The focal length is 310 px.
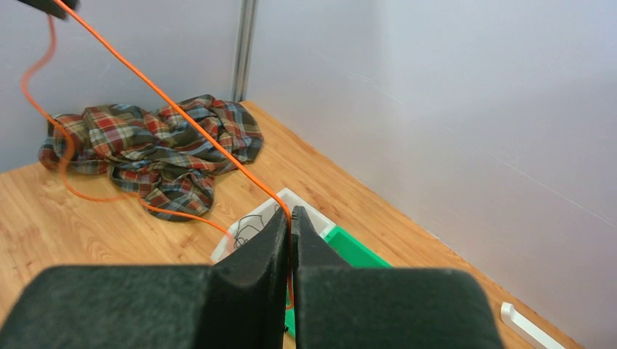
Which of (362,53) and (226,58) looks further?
(226,58)

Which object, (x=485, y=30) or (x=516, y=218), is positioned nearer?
(x=485, y=30)

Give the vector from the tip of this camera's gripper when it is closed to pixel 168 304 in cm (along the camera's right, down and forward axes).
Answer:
(-0.8, -0.6, -11.7)

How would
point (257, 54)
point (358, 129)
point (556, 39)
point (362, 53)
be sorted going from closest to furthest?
point (556, 39), point (362, 53), point (358, 129), point (257, 54)

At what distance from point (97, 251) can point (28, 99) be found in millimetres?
315

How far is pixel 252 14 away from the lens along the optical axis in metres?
0.799

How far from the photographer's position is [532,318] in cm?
61.2

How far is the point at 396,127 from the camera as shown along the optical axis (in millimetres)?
673

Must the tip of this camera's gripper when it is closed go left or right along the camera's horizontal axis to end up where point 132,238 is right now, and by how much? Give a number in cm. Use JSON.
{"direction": "left", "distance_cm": 29.0}

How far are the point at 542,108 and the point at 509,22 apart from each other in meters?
0.145

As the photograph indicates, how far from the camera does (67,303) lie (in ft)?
0.104

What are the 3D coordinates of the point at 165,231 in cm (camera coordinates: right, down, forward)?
(-25.0, 10.5, 55.5)

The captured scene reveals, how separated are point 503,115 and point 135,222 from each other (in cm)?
67.0

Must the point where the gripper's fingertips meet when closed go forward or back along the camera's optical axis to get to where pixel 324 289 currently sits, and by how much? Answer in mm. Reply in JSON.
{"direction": "back", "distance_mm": 116}

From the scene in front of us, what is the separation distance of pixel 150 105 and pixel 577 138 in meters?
0.852

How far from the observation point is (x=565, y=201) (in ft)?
1.715

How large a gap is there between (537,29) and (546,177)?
0.785 feet

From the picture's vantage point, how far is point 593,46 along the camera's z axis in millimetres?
434

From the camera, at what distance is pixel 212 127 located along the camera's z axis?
686 millimetres

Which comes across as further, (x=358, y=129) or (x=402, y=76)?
(x=358, y=129)

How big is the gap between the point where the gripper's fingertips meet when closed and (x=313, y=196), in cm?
56.5

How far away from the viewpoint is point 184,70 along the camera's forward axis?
0.771 metres

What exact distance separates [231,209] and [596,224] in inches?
25.10

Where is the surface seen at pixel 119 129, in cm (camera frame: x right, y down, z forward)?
(-34.7, -8.1, 57.9)

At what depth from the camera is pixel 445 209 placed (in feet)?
2.196

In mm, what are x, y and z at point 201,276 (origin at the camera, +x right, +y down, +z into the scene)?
(-12, 12, 35)

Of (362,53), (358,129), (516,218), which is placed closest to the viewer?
(516,218)
